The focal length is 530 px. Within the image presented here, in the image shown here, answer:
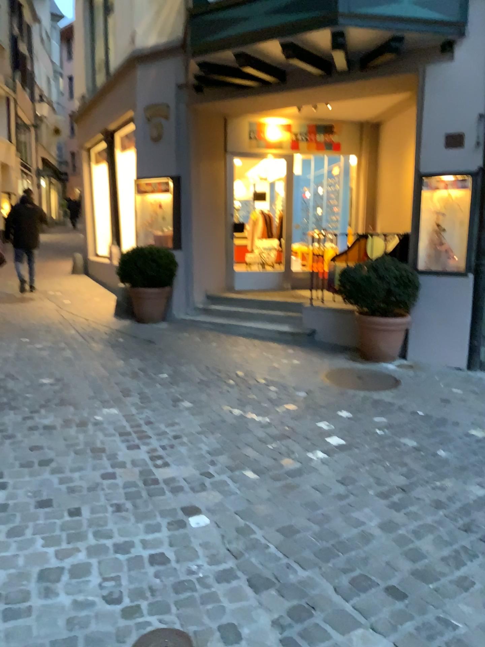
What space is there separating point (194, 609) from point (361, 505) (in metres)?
1.06

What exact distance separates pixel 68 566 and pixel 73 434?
4.38ft

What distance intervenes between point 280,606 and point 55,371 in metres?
3.29

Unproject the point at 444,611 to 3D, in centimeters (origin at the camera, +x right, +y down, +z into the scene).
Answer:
(72, 104, 189)

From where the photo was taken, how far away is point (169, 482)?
2.77 m

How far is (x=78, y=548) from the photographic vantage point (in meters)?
2.17

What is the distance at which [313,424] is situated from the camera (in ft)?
12.0

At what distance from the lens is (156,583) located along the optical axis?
6.49ft

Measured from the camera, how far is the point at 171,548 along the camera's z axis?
2.19m

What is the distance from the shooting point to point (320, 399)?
4.18 m

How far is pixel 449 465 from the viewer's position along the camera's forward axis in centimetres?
309

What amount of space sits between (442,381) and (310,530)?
2.84 metres

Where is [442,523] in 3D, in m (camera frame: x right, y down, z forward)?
(0.93, 0.96, 2.47)

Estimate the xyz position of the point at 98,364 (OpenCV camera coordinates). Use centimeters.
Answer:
(-131, 44, 490)

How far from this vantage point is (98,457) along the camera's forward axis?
3.02 metres

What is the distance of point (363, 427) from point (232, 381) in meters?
1.28

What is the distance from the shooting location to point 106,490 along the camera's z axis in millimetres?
2658
